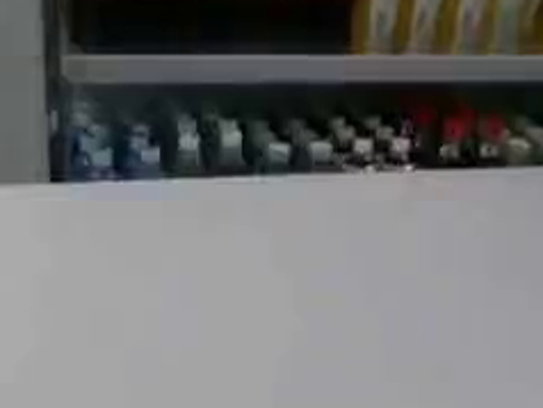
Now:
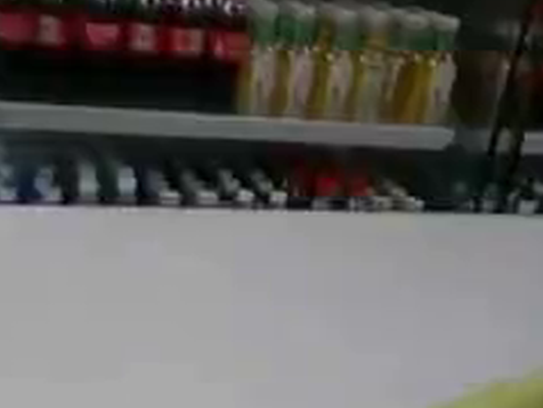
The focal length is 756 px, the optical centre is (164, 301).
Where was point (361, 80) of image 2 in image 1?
[498, 5]
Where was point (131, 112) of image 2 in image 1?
[236, 58]
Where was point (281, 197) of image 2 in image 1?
[404, 145]
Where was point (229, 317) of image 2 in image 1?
[468, 328]
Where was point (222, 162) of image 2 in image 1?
[335, 109]
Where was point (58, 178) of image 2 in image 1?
[155, 136]
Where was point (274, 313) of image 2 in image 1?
[526, 317]
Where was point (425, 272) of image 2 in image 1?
out of view
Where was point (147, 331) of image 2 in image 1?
[364, 355]
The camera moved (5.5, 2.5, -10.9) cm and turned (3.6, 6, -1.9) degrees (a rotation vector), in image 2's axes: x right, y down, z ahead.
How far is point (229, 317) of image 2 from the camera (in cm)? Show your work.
Match in image 1: (468, 328)
Lens distortion: small
Without the rotation = (468, 328) rotated by (-3.6, -6, 1.9) degrees = (379, 382)
Parallax in x = 379 - 229 = 150 px
Pixels from centre = 379 - 164 = 215 px
Depth = (focal length · move right - pixels from centre · move ahead) / parallax = (756 · 5.5 - 215 · (-10.9)) / 150 = (4158 - (-2343.5)) / 150 = 6501.5 / 150 = 43.3 cm
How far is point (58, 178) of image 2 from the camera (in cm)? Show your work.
Match in image 1: (155, 136)
Lens distortion: small
Without the rotation = (155, 136) rotated by (-3.6, -6, 1.9) degrees = (81, 183)
Parallax in x = 81 - 58 = 23 px
Pixels from centre = 81 - 164 = -83 px
Depth = (focal length · move right - pixels from centre · move ahead) / parallax = (756 · 5.5 - (-83) · (-10.9)) / 23 = (4158 - 904.7) / 23 = 3253.3 / 23 = 141.4 cm
